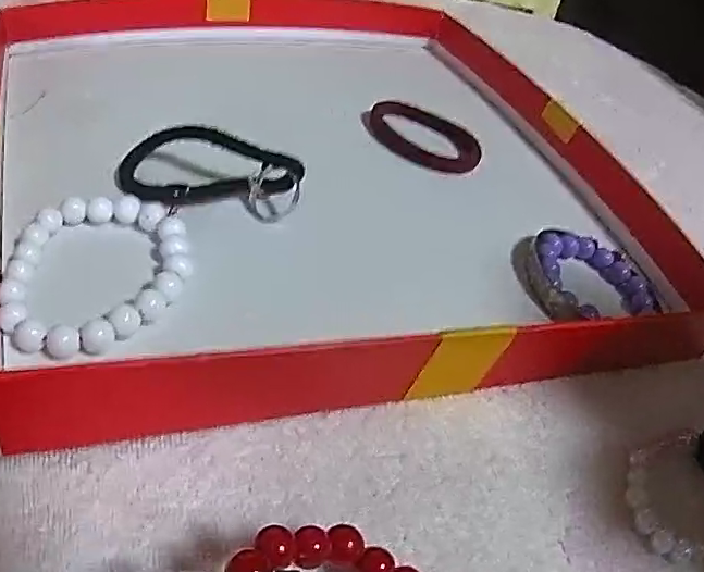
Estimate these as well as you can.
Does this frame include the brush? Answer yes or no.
No
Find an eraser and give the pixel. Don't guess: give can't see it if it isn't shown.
can't see it
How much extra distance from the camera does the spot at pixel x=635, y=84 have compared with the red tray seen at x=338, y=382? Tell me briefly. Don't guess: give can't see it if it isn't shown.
By about 16.0 in.
